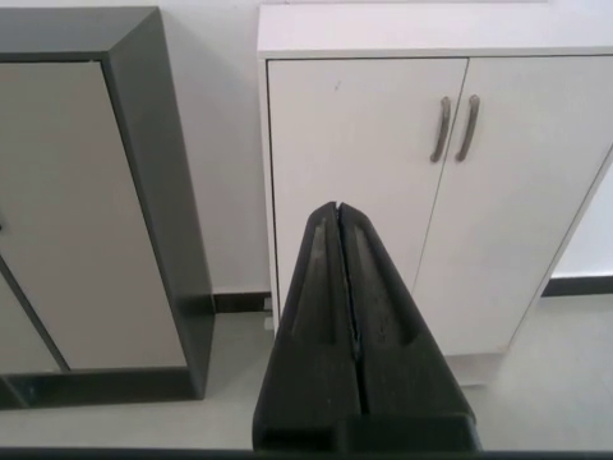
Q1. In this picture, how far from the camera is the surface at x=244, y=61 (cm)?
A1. 70.8 centimetres

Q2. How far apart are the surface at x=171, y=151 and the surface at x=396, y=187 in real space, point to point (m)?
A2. 0.370 metres

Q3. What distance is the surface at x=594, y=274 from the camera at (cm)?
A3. 113.6 centimetres

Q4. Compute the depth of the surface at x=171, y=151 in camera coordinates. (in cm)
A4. 69.3 centimetres

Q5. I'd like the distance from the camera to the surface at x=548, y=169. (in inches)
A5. 22.5 inches

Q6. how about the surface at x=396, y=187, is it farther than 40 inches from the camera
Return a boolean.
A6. false

